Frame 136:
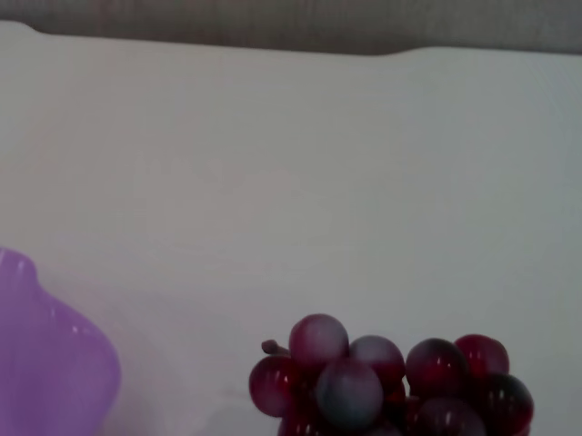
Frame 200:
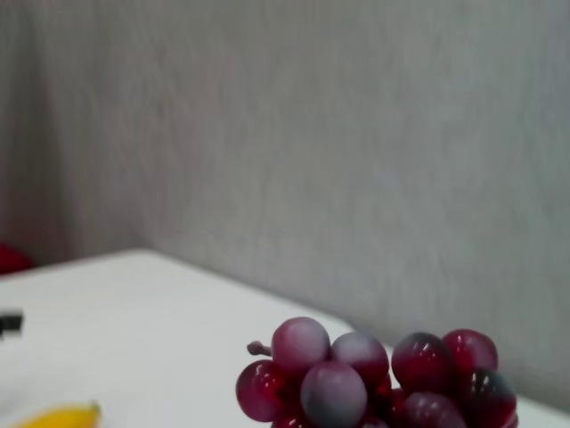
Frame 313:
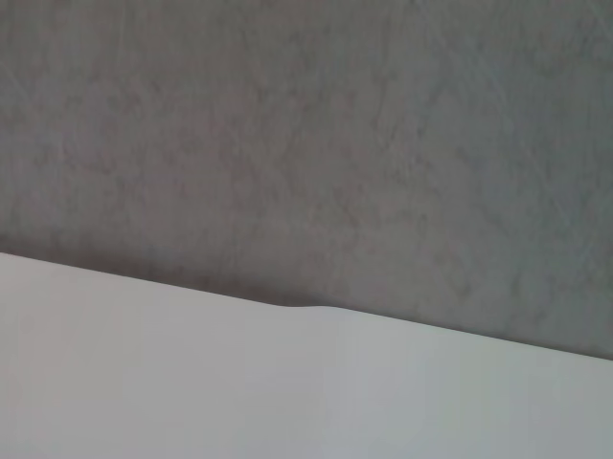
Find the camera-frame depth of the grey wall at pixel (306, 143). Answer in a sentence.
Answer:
The distance between the camera and the grey wall at pixel (306, 143) comes out to 53.1 cm.
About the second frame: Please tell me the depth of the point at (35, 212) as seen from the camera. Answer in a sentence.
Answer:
The z-distance from the camera to the point at (35, 212) is 115.7 cm.
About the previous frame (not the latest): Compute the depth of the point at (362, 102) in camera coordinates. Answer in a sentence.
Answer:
The camera is separated from the point at (362, 102) by 61.2 cm.
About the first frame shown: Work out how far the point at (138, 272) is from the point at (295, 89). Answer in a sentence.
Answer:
The point at (138, 272) and the point at (295, 89) sit about 21.9 cm from each other.
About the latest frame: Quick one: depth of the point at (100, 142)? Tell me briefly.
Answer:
The point at (100, 142) is at a depth of 57.8 cm.
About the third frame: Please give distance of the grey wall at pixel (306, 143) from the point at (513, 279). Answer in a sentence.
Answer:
The distance from the grey wall at pixel (306, 143) to the point at (513, 279) is 22.7 cm.
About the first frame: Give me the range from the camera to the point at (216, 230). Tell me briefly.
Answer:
The point at (216, 230) is at a depth of 31.7 cm.
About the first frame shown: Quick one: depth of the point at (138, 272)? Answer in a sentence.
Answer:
Relative to the camera, the point at (138, 272) sits at a depth of 29.2 cm.
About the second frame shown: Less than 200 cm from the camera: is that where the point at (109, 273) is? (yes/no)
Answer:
yes
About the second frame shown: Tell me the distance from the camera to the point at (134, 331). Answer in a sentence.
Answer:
The point at (134, 331) lies at roughly 61.7 cm from the camera.
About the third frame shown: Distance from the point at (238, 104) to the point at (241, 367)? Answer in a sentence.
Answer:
The point at (241, 367) and the point at (238, 104) sit about 23.8 cm from each other.
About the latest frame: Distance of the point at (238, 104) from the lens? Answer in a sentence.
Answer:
From the lens, the point at (238, 104) is about 53.2 cm away.
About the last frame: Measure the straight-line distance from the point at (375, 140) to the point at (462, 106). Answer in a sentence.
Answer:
A straight line from the point at (375, 140) to the point at (462, 106) would be 7.8 cm long.
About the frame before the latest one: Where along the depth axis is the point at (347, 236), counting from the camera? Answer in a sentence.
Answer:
The distance from the camera to the point at (347, 236) is 66.4 cm.
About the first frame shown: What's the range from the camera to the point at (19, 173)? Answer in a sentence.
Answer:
Seen from the camera, the point at (19, 173) lies at a depth of 36.6 cm.
